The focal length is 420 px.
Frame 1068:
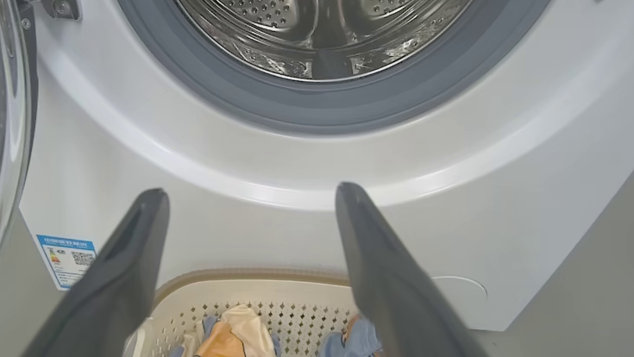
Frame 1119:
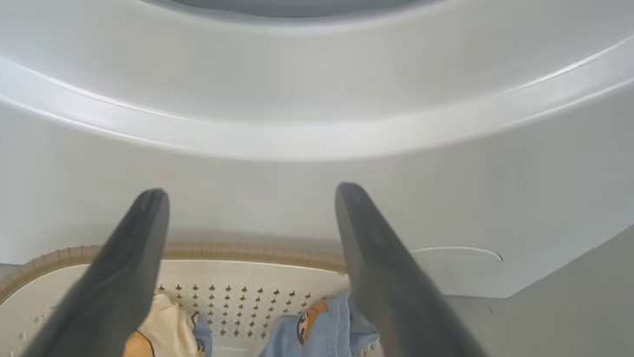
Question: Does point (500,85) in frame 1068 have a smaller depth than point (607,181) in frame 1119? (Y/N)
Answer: N

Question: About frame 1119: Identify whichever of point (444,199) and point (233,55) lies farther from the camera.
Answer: point (444,199)

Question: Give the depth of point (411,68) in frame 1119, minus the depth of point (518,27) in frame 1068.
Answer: -11.0 cm

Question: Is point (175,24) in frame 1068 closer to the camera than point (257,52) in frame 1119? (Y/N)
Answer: N

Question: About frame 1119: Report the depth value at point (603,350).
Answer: 47.0 cm

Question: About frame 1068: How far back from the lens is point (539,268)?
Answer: 49.5 cm

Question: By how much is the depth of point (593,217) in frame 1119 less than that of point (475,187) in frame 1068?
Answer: 8.8 cm

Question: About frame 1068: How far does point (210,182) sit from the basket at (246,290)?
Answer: 13.8 cm

